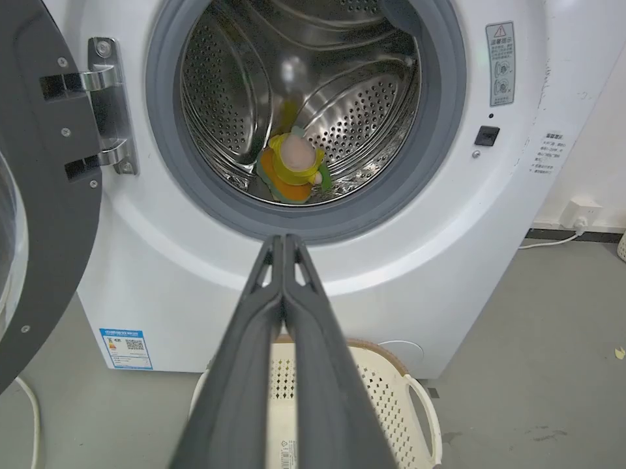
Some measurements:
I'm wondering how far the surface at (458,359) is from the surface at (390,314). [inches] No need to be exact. 12
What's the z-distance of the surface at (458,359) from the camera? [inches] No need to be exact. 28
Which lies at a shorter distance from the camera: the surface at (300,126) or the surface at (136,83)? surface at (136,83)
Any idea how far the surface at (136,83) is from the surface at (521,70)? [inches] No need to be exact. 16
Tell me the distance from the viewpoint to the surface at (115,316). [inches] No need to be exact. 18
